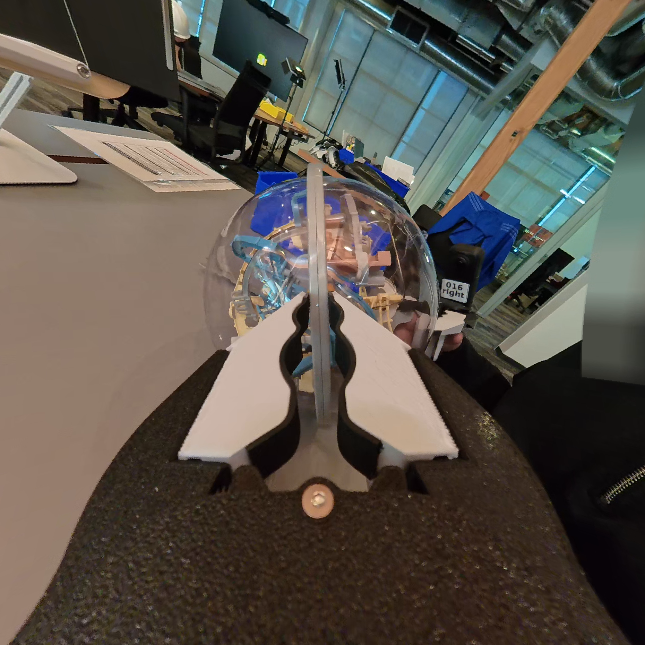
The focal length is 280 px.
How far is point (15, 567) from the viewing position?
130mm

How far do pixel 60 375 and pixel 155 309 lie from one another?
0.103 meters

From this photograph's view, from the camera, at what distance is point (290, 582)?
42 mm

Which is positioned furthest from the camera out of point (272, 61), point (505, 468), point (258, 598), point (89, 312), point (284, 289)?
point (272, 61)

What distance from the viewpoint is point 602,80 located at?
275.6 centimetres

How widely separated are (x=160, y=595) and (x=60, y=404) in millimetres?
211

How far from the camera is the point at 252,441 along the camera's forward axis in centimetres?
6.6

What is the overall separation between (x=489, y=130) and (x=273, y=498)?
6.732 metres

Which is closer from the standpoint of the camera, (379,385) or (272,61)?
(379,385)

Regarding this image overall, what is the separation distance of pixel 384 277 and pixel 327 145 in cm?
182.5

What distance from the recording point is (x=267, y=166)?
4.358 metres

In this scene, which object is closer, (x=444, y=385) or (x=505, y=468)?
(x=505, y=468)

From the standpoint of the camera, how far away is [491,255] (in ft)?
6.733

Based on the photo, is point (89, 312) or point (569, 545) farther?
point (89, 312)

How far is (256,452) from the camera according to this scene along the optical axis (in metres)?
0.065

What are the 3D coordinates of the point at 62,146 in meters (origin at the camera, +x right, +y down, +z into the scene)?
(-0.418, -0.283, 0.446)

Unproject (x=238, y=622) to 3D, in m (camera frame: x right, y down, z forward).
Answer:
(-0.012, 0.042, 0.039)

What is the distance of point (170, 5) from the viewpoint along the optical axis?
37.0 cm

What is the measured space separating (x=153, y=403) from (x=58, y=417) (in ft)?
0.178

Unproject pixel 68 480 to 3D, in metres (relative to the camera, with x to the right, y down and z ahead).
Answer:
(-0.147, 0.091, 0.161)

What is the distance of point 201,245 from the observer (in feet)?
1.385

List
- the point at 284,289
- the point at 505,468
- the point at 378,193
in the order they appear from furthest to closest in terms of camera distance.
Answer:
the point at 378,193 → the point at 284,289 → the point at 505,468
